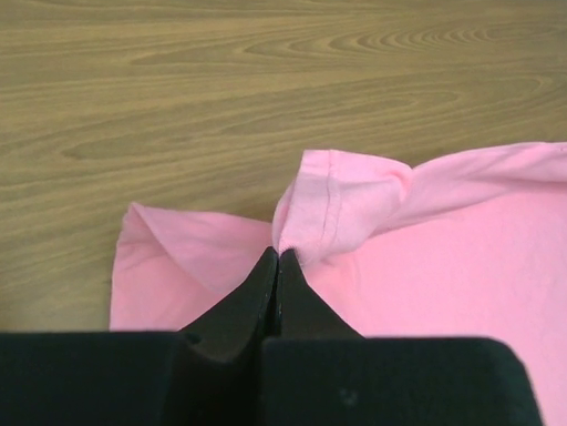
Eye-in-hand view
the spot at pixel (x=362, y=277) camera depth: 0.342 m.
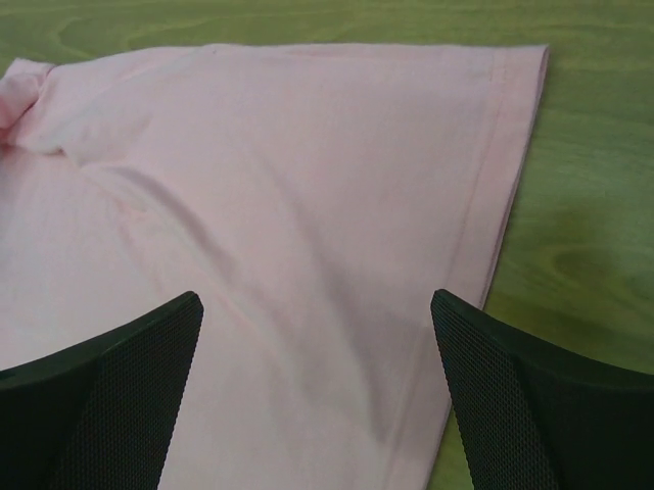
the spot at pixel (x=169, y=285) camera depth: 0.294 m.
